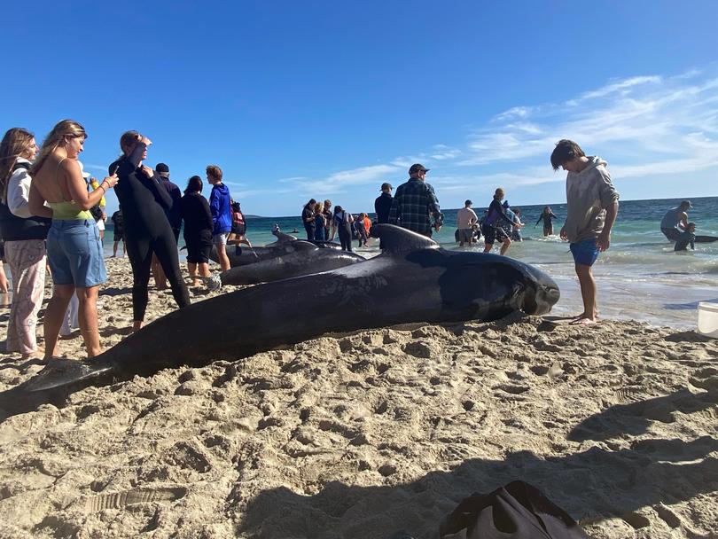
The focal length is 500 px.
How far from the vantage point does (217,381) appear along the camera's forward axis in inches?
158

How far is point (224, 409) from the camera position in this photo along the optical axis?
345 centimetres

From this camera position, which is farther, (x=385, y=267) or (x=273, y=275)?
(x=273, y=275)

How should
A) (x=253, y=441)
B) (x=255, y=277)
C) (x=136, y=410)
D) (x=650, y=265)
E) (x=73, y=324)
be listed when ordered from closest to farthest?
(x=253, y=441)
(x=136, y=410)
(x=73, y=324)
(x=255, y=277)
(x=650, y=265)

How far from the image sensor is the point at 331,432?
3.10 m

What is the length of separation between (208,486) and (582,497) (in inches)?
70.7

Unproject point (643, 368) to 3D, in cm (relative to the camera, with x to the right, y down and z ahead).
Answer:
(233, 81, 414)

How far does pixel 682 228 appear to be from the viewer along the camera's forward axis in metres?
16.1

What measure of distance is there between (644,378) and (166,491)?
3477mm

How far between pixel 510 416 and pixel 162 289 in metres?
6.75

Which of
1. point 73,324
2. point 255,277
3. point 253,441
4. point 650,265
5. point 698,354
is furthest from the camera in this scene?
point 650,265

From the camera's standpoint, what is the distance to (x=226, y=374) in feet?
13.5

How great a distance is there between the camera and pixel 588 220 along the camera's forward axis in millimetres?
5668

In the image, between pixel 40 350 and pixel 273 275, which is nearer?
pixel 40 350

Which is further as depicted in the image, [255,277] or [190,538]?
[255,277]

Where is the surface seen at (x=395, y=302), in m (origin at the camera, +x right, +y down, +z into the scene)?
(0.38, 0.35, 5.26)

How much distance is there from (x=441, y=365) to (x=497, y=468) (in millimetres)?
1683

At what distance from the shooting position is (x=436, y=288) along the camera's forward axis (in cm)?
554

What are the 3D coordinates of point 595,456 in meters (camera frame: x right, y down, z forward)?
(1.29, 1.03, 2.76)

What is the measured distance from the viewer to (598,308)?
290 inches

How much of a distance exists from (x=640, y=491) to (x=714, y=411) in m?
1.32

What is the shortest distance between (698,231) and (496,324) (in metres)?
26.5

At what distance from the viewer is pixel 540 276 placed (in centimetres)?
649
